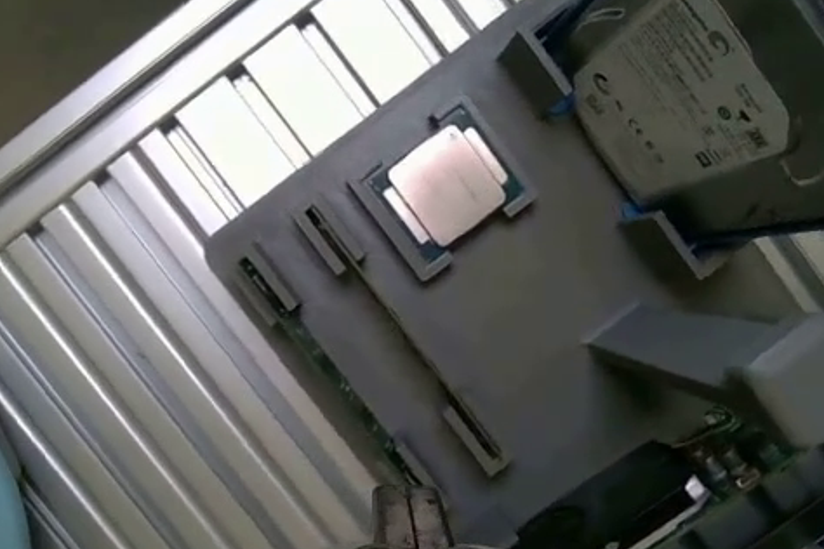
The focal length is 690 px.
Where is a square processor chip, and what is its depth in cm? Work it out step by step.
Position in the image: (449, 183)
Edge pixels: (401, 221), (492, 153)
Span in pixels = sqrt((492 - 401)^2 + (221 - 153)^2) = 114 px
Actual span: about 5.0 cm
Depth = focal length * actual span / span in pixels = 690 * 5.0 / 114 = 30.3 cm
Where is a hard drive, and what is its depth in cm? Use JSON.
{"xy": [699, 80], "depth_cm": 21.6}
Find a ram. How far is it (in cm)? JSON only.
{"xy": [350, 391], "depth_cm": 31.5}
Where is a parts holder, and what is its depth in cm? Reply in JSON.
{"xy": [578, 304], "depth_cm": 31.7}
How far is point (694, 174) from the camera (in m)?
0.253
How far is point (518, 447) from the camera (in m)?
0.320
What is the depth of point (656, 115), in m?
0.249
